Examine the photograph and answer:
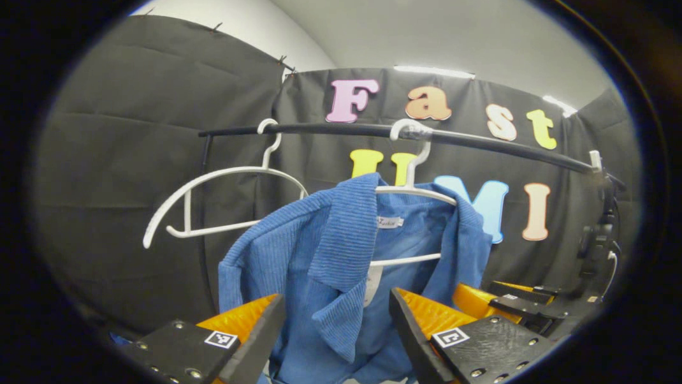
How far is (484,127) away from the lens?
2.793 feet

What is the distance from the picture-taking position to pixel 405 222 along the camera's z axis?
0.251 meters

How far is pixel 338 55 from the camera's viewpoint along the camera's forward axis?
2305 mm

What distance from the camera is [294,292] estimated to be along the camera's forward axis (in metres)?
0.192

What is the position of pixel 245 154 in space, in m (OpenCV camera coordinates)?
(-0.532, -0.240, 1.032)

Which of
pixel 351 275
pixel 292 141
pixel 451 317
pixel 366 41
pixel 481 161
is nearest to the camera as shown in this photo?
pixel 451 317

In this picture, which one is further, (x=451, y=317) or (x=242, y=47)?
(x=242, y=47)

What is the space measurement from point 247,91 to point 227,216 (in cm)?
84.1

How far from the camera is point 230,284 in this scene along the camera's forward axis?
0.160 m

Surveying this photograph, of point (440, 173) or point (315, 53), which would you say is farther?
point (315, 53)

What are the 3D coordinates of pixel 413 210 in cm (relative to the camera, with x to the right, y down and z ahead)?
(9.6, 2.8, 25.4)

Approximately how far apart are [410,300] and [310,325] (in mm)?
141

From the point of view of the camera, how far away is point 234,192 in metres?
0.992

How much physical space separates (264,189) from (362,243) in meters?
1.064

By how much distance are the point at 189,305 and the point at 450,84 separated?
2.049 metres

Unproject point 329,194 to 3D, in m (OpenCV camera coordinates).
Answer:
(-0.011, 0.002, 0.192)

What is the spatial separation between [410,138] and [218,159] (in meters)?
0.967

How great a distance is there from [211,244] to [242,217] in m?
0.253

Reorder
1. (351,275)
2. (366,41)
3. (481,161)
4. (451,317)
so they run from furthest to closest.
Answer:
(366,41), (481,161), (351,275), (451,317)

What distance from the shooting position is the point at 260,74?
1054mm

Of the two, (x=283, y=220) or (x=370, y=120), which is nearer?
(x=283, y=220)

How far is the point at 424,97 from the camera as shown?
3.163ft

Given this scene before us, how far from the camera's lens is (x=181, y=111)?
26.07 inches
